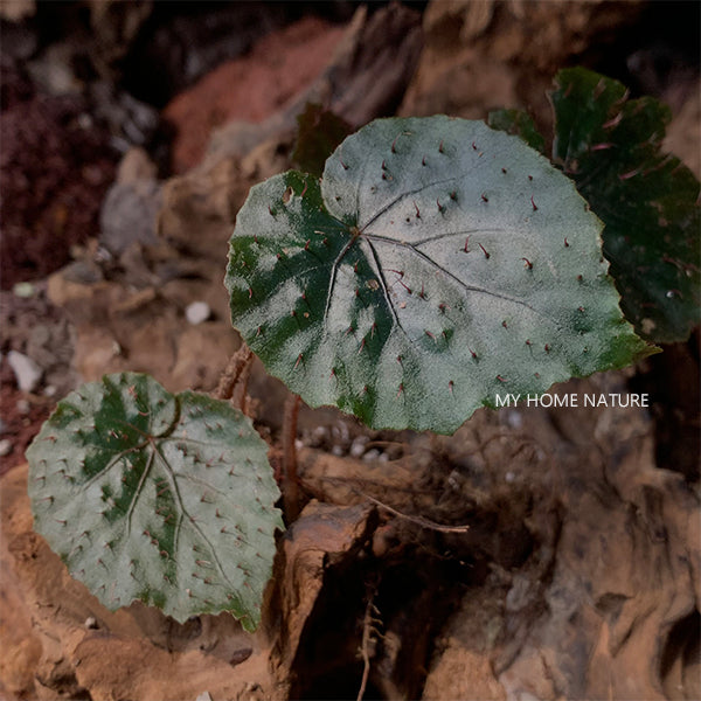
Query: Give the depth of pixel column 189, row 405 relative to the camera. A rough figure will do.
Result: 16 centimetres
Query: Estimate the camera's range to the small white pebble at column 25, row 370. A rough figure will do.
Result: 21 centimetres
Query: What depth does the camera see the plant stem at column 290, row 459 at? A rough figure will do.
Result: 17 centimetres
Query: what is distance of the large green leaf at column 425, row 275 to the camera
A rough figure will do.
Result: 14 centimetres
